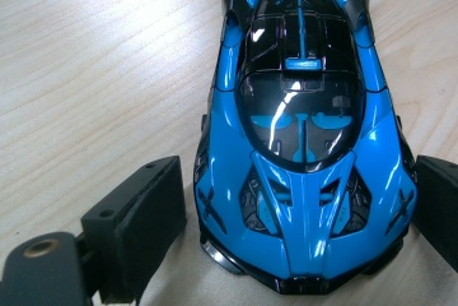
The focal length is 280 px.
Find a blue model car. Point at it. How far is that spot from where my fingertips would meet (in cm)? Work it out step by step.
Where the fingertips would meet: at (293, 171), depth ≈ 11.4 cm
Blue model car: at (305, 194), depth ≈ 7.8 cm
Forward = object depth - fingertip depth = 7.8 - 11.4 = -3.6 cm
Right of the fingertips ≈ 0.1 cm
Down from the fingertips ≈ 0.4 cm
Total distance = √(forward² + right² + down²) = √((-3.6)² + 0.1² + 0.4²) = 3.6 cm
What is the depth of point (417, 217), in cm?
8.6
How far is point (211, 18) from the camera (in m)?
0.154
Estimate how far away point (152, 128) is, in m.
0.120
